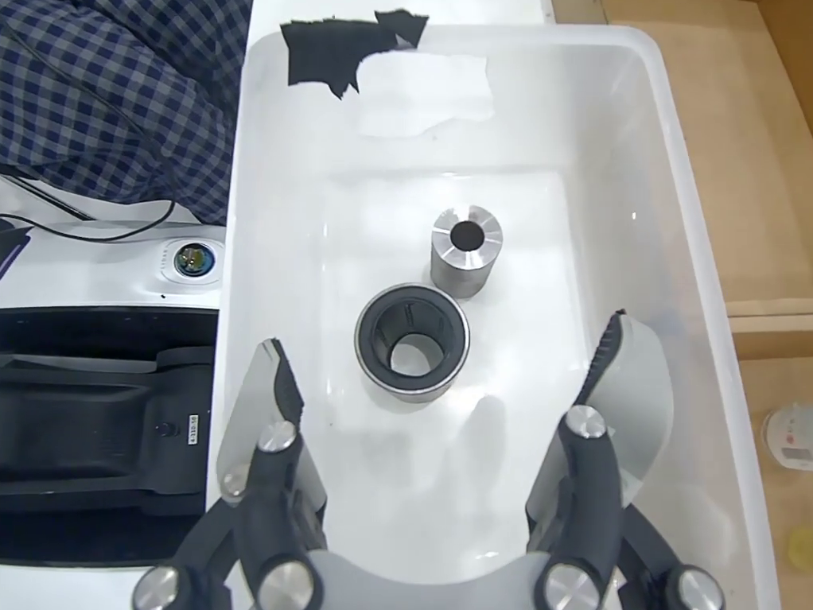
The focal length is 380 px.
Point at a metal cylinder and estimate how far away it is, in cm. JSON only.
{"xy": [468, 237], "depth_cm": 20.0}
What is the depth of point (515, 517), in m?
0.220
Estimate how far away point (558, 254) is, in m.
0.255
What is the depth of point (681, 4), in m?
0.308
